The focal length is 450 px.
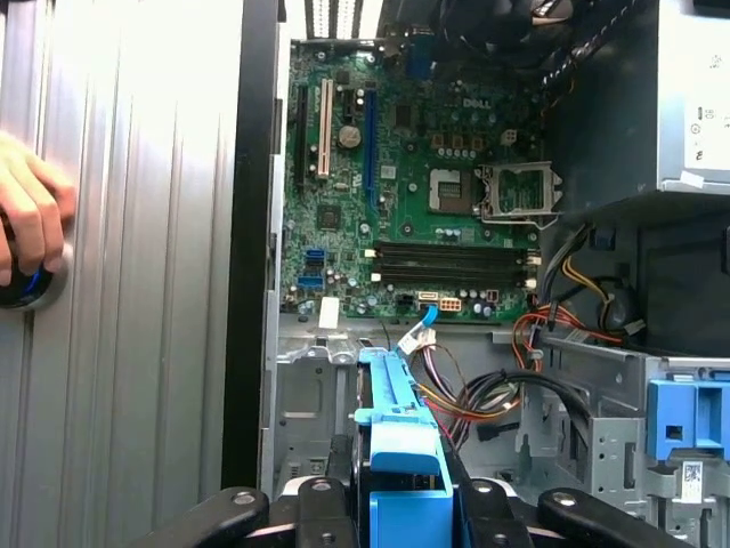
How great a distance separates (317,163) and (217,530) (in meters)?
0.334

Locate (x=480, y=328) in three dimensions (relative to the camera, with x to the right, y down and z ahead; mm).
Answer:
(108, 45, 422)

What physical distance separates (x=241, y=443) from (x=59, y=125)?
34.8cm

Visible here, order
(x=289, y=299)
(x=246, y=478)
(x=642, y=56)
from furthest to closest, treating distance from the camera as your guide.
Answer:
(x=289, y=299) > (x=642, y=56) > (x=246, y=478)

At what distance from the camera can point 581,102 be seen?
370mm

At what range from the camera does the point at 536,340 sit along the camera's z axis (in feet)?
1.319

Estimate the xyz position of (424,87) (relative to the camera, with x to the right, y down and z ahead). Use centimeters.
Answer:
(5.5, -17.7, 41.3)

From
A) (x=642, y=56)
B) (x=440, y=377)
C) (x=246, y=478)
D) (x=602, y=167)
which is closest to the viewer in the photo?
(x=246, y=478)

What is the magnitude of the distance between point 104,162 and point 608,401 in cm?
45.6

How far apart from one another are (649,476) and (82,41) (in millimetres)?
563

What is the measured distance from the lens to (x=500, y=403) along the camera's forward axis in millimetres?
370

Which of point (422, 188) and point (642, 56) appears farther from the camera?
point (422, 188)

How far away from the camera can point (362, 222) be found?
15.94 inches

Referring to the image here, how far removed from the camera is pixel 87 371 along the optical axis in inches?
15.73

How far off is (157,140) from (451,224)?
27.9cm

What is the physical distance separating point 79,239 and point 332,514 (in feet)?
1.323

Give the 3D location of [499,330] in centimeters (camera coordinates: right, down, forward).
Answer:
(12.5, 4.7, 42.1)

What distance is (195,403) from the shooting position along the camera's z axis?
1.341 feet

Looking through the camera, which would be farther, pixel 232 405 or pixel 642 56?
pixel 642 56

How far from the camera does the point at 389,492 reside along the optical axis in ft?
0.376

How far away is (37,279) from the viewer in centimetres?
37.1

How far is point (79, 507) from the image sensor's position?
39.6 centimetres
